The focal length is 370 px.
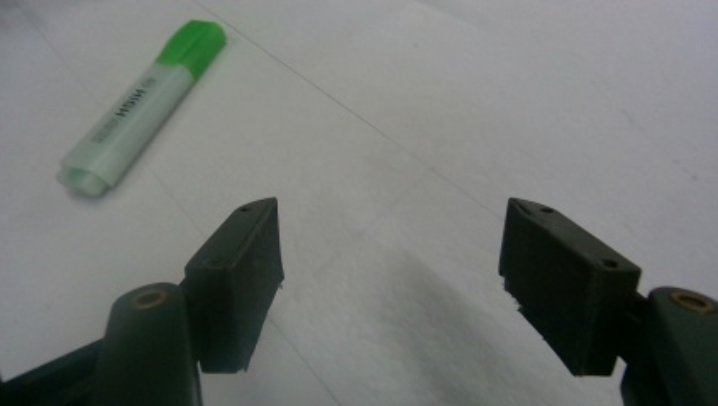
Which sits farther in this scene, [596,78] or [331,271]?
[596,78]

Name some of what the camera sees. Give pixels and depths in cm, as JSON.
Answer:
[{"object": "highlighter", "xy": [139, 105], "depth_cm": 18.5}]

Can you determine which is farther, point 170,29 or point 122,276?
point 170,29

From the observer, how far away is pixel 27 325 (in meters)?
0.15

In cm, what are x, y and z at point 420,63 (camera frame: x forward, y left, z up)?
(20.7, -3.5, 7.9)

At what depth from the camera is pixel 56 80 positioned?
0.23 metres

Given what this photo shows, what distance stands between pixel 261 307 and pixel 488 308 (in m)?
0.09

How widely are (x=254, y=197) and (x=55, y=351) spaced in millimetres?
96

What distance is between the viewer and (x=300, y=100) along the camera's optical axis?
19.9 centimetres

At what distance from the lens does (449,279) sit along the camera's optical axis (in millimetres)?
144

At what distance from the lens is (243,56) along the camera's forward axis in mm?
221

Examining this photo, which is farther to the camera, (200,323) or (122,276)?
(122,276)

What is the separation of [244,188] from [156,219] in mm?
42

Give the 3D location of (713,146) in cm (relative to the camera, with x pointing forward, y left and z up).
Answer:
(16.6, -16.1, 2.6)

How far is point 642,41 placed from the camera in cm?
20.3

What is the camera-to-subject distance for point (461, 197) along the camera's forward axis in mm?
163

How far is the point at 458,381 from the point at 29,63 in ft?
1.02

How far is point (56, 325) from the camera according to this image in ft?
0.48
